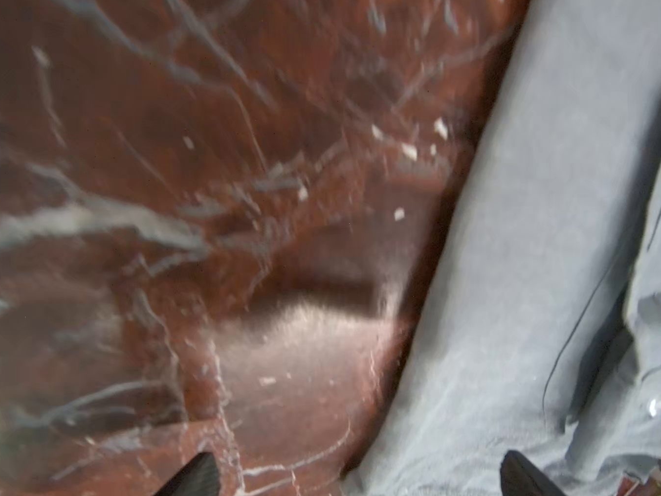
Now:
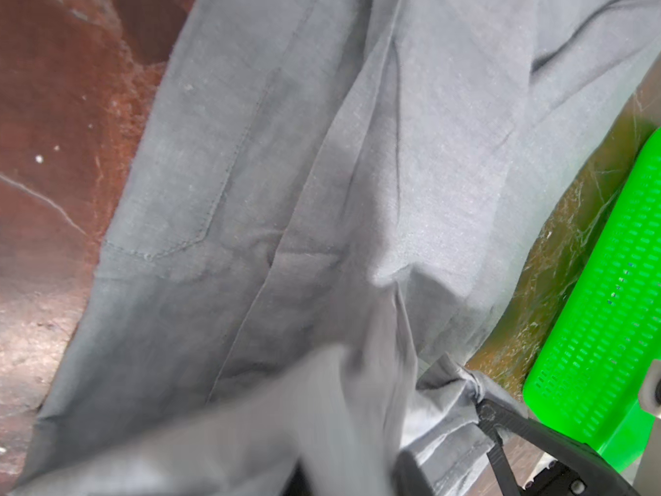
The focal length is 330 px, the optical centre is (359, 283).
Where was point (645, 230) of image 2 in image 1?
out of view
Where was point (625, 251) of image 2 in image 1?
out of view
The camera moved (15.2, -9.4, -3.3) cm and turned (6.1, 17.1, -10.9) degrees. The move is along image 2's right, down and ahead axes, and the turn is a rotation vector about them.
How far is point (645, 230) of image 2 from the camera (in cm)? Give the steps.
In image 1: out of view, so can't triangulate
Estimated depth: about 29.2 cm
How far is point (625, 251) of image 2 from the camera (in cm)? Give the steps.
In image 1: out of view, so can't triangulate
Estimated depth: about 30.3 cm
